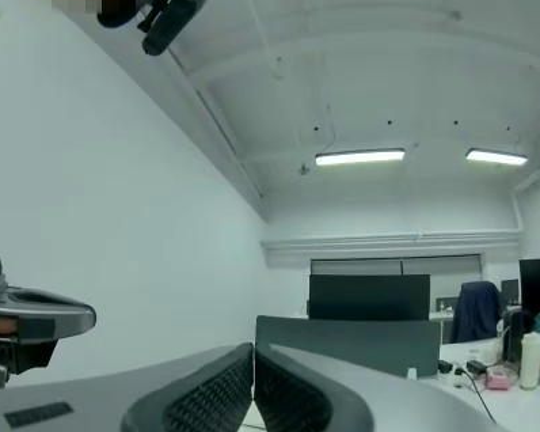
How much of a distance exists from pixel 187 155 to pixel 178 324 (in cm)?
149.3

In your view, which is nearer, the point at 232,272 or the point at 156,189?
the point at 156,189

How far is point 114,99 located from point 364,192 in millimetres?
3840

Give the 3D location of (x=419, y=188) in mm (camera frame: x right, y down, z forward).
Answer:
(2798, -580, 3423)

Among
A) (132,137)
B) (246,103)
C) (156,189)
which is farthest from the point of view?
(246,103)

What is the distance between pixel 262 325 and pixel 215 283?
1.289 m

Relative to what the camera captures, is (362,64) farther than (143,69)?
Yes

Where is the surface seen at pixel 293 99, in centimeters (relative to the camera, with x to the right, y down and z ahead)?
(31.7, -150.9, 252.8)

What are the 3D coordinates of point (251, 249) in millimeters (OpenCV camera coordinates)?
(-288, 524, 3187)

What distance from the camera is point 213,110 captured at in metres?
2.580

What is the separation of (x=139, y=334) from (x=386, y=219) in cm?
382.1

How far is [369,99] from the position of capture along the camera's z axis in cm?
240.4

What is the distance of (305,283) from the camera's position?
356.0cm

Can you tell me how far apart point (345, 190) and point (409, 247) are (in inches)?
61.09

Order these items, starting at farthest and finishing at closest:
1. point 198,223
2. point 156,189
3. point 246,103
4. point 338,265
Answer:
point 338,265
point 246,103
point 198,223
point 156,189

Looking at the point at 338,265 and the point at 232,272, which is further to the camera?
the point at 338,265

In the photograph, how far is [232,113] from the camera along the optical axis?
2755 millimetres

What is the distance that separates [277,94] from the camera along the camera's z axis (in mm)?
2468

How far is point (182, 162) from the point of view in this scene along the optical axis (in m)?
1.736

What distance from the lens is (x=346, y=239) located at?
3361 millimetres

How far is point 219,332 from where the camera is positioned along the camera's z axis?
191.7 cm

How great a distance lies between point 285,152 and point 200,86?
1551mm

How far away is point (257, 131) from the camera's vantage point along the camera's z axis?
304.6 cm
